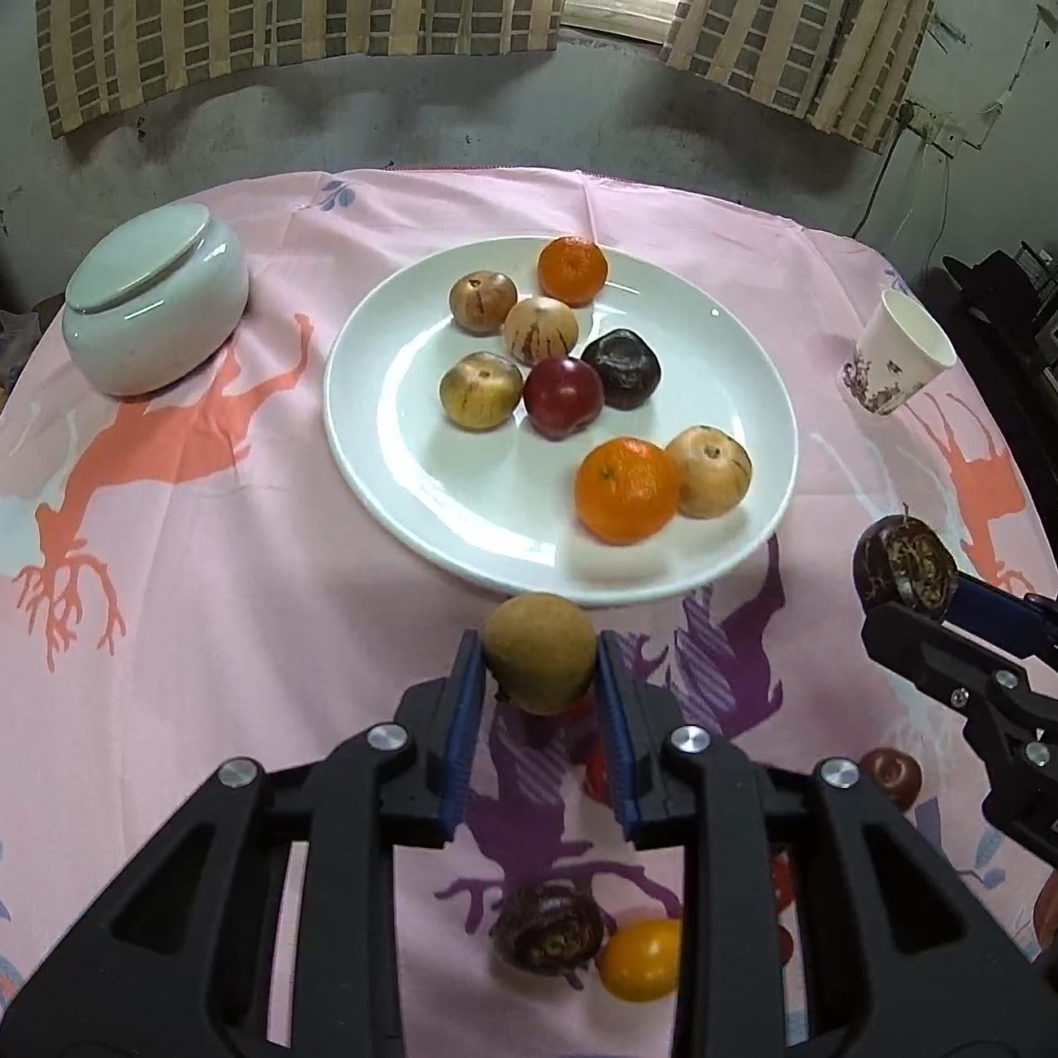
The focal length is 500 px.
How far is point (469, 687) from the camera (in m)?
0.098
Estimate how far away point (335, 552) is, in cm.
21.4
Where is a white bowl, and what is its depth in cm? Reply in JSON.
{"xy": [159, 295], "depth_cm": 20.1}
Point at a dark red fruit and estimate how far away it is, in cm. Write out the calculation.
Position in the image: (561, 391)
Opposite edges: (527, 412), (598, 376)
Size in the image = √((598 − 527)² + (412 − 376)²) = 80 px
Physical size ≈ 3.9 cm
Distance = focal length × physical size ÷ size in the image = 500 × 3.9 ÷ 80 = 24.4 cm
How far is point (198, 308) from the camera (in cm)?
22.7
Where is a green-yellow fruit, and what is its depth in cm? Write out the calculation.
Position in the image: (538, 644)
Opposite edges: (498, 607), (583, 692)
Size in the image = √((583 − 498)² + (692 − 607)²) = 120 px
Physical size ≈ 2.8 cm
Distance = focal length × physical size ÷ size in the image = 500 × 2.8 ÷ 120 = 11.7 cm
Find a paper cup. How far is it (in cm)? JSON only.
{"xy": [904, 351], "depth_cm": 24.9}
